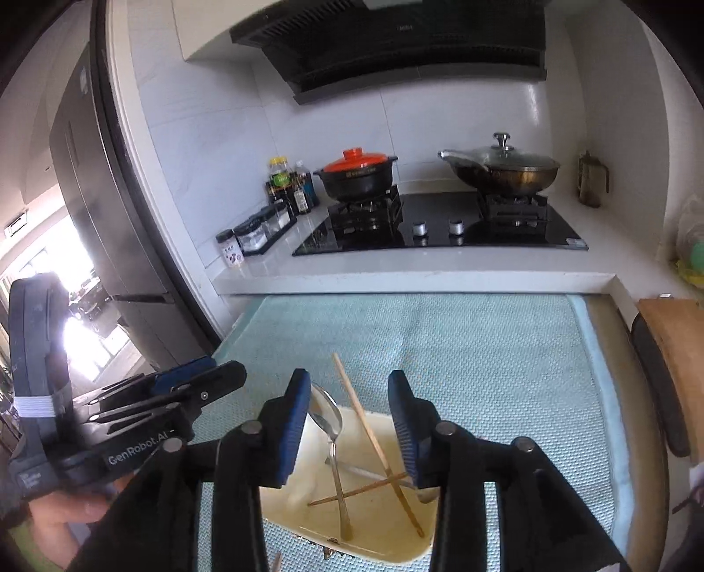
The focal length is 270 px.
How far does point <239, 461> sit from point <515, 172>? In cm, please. Somewhere around 67.0 centimeters.
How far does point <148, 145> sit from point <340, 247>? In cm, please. Somewhere around 59.8 centimeters.
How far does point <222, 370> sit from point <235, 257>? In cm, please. Somewhere around 66.1 centimeters.
